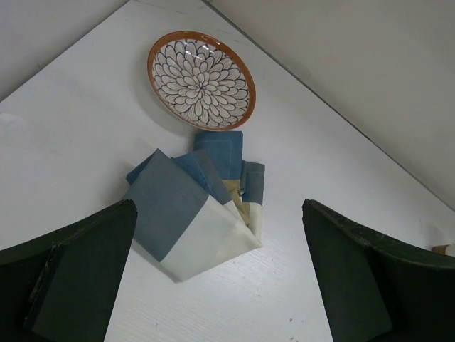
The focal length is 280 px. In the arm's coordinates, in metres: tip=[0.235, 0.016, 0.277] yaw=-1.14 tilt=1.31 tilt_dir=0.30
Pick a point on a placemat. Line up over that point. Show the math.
Placemat: at (195, 210)
Where the gripper would land: (138, 256)
Offset right in the image ~ 0.062 m
Offset up in the image ~ 0.059 m
Image right, in the arm's axes = (cos(yaw), sin(yaw)) = (cos(-1.14), sin(-1.14)) = (0.418, -0.909)
Image up, in the arm's axes = (-sin(yaw), cos(yaw)) = (0.909, 0.418)
Move = offset right * image right + offset up * image up = 0.062 * (0.418, -0.909) + 0.059 * (0.909, 0.418) = (0.080, -0.032) m
Goal = tip + move = (0.235, 0.016) + (0.080, -0.032) = (0.315, -0.016) m
Distance to move = sqrt(0.080**2 + (-0.032)**2) = 0.086 m
Lined up already (within 0.02 m)? 0.086 >= 0.02, so no
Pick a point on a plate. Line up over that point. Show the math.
Plate: at (202, 80)
Where the gripper would land: (138, 256)
Offset right in the image ~ 0.077 m
Offset up in the image ~ 0.317 m
Image right, in the arm's axes = (cos(yaw), sin(yaw)) = (cos(-1.14), sin(-1.14)) = (0.418, -0.909)
Image up, in the arm's axes = (-sin(yaw), cos(yaw)) = (0.909, 0.418)
Move = offset right * image right + offset up * image up = 0.077 * (0.418, -0.909) + 0.317 * (0.909, 0.418) = (0.320, 0.063) m
Goal = tip + move = (0.235, 0.016) + (0.320, 0.063) = (0.555, 0.079) m
Distance to move = sqrt(0.320**2 + 0.063**2) = 0.326 m
Lined up already (within 0.02 m)? 0.326 >= 0.02, so no
